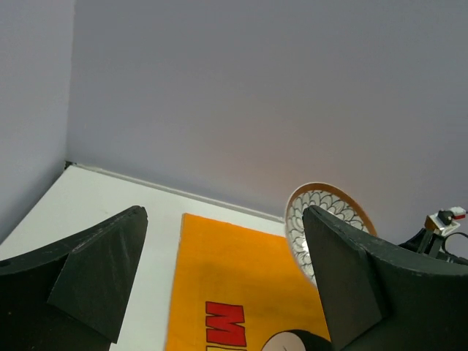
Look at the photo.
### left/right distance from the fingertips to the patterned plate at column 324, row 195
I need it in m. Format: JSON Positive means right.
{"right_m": 0.167}

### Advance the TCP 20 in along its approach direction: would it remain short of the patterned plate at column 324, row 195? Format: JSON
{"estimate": false}

